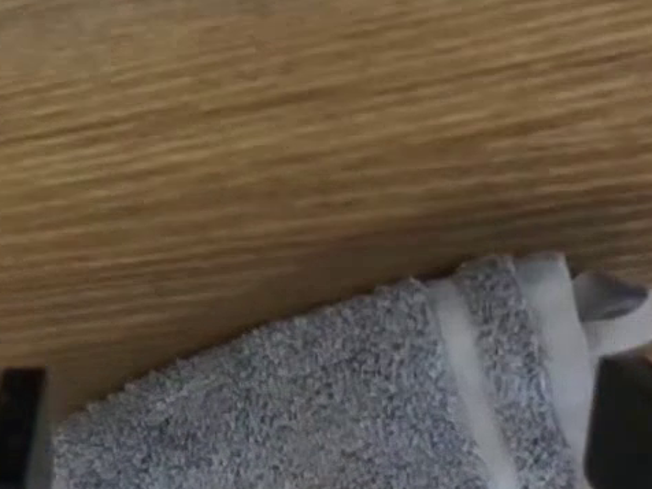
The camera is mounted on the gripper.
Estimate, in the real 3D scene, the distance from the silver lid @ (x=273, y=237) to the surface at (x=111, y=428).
I can't spot any silver lid.
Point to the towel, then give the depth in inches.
(x=306, y=455), 12.9 inches
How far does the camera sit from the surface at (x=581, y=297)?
Estimated at 12.9 inches.
